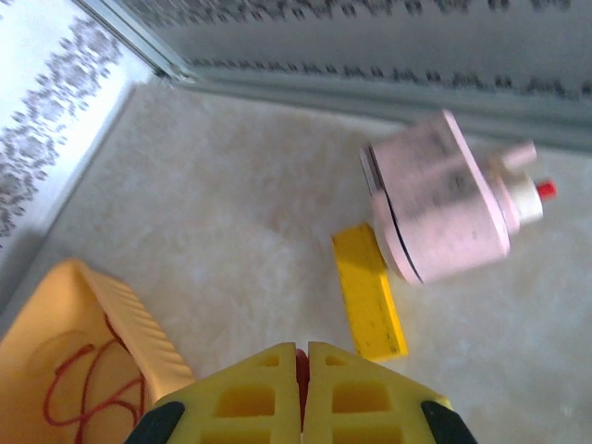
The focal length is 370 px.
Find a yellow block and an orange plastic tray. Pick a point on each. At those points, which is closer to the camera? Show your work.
Yellow block: at (376, 332), depth ~ 22.4 cm
Orange plastic tray: at (60, 319), depth ~ 38.2 cm
Comparison: 22.4 < 38.2
Closer: yellow block
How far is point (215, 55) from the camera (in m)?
0.51
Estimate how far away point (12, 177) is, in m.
0.50
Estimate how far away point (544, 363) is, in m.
0.19
